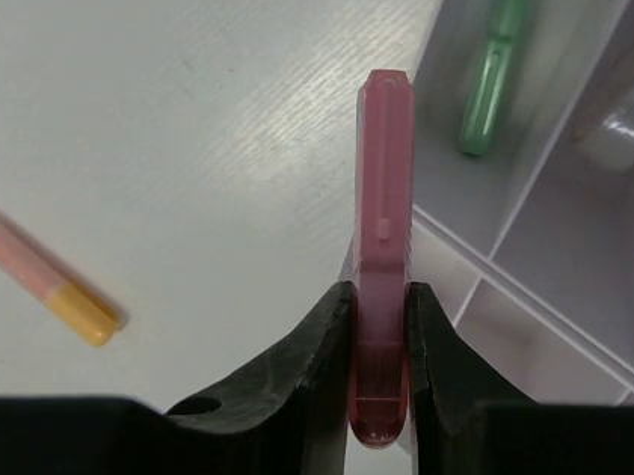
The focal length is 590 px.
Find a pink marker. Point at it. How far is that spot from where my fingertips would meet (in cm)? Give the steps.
Where the fingertips would meet: pixel (380, 296), depth ≈ 14.9 cm
Pink marker: pixel (385, 100), depth ≈ 12.3 cm
Ahead = object depth - fingertip depth = 12.3 - 14.9 = -2.6 cm
Right of the fingertips ≈ 0.2 cm
Down from the fingertips ≈ -4.4 cm
Straight-line distance = √(ahead² + right² + down²) = √((-2.6)² + 0.2² + (-4.4)²) = 5.1 cm
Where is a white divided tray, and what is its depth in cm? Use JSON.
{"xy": [580, 273], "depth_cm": 19.5}
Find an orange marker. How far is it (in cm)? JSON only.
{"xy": [64, 296], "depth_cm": 36.0}
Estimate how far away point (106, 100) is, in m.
0.305
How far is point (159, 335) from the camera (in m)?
0.375
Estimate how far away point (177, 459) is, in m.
0.041
